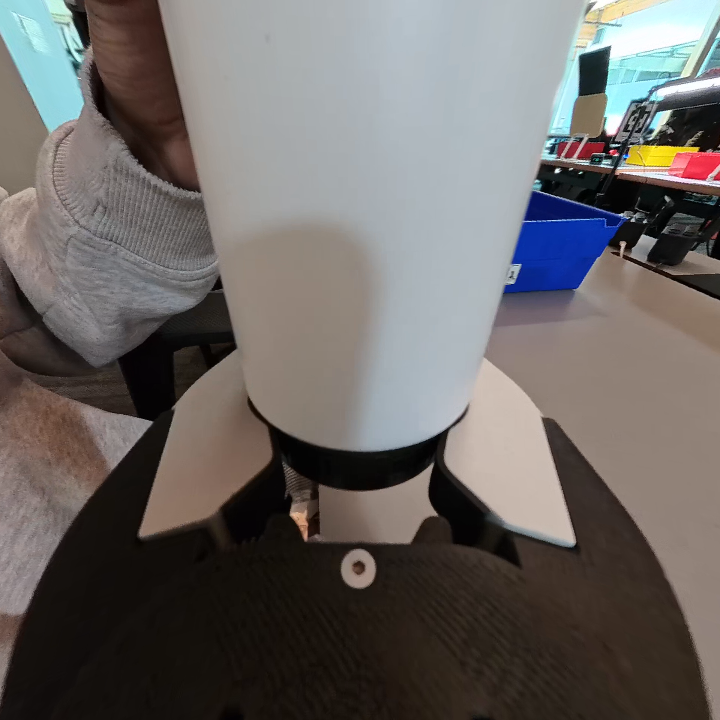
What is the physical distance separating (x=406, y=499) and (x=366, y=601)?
162mm

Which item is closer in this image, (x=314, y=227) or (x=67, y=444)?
(x=314, y=227)

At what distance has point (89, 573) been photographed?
0.172 feet

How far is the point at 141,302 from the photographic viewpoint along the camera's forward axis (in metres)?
0.19

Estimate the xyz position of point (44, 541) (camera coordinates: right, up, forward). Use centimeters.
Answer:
(-14.3, -8.2, 13.7)

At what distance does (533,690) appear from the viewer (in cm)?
3.9

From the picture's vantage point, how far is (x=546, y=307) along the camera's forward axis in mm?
409

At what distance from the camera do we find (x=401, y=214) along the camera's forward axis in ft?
0.16

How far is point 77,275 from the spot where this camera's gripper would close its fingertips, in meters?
0.17

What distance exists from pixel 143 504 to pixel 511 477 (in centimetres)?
8.1

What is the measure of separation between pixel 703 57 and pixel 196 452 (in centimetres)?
839.9

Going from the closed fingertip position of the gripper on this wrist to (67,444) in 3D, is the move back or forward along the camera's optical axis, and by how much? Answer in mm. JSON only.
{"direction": "forward", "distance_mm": 44}

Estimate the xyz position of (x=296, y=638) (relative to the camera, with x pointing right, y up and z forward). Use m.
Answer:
(-0.009, -0.040, 0.043)

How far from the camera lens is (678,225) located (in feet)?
1.78

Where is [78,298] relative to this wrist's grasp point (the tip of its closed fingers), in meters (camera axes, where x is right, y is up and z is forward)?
(-0.174, 0.031, 0.042)

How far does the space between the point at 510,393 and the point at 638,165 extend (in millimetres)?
2847

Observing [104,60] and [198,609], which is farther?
[104,60]

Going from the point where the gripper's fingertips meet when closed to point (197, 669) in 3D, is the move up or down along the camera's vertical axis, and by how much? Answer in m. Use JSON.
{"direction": "down", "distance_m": 0.048}

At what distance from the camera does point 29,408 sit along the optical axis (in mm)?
197

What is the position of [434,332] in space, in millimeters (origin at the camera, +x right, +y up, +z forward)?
(15, 6, 61)

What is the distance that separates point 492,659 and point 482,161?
0.237ft

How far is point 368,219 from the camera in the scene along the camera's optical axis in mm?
49

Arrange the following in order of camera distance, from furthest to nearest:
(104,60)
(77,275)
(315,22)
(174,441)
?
(77,275) → (104,60) → (174,441) → (315,22)

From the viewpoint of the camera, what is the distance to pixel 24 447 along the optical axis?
6.97 inches

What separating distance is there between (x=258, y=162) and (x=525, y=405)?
0.304 ft

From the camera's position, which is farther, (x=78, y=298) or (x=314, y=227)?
(x=78, y=298)

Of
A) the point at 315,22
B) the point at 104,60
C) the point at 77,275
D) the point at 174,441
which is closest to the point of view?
the point at 315,22
